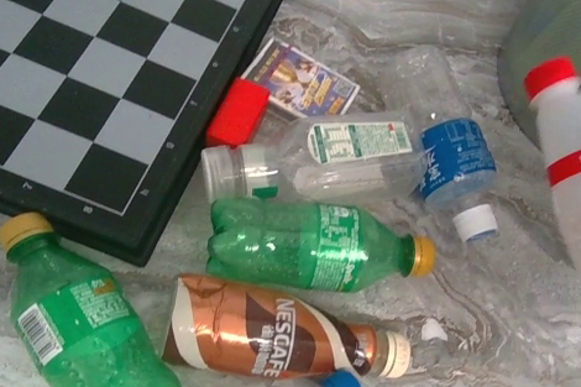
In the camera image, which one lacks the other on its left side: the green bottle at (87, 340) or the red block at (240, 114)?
the green bottle
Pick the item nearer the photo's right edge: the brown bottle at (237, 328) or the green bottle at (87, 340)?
the brown bottle
